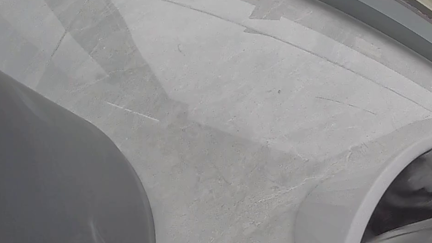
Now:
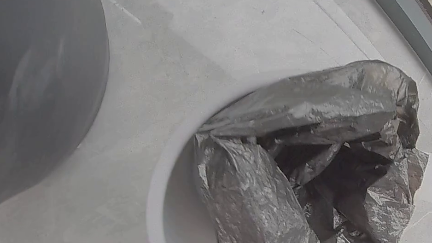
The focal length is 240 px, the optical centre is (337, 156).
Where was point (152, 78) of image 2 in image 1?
[196, 199]
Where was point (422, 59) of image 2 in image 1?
out of view
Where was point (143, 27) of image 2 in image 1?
[168, 152]
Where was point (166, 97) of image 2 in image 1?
[217, 213]
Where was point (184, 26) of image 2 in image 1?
[207, 136]
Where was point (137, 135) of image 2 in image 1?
out of view
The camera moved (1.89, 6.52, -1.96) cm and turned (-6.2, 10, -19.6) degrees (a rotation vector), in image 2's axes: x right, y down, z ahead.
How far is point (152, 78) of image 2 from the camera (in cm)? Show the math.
Match in image 1: (196, 199)
Lens distortion: too large to triangulate
Depth by eye ~ 28.4 cm
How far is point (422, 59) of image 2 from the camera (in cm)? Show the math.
Match in image 1: out of view, so can't triangulate
Depth by eye ~ 55.2 cm
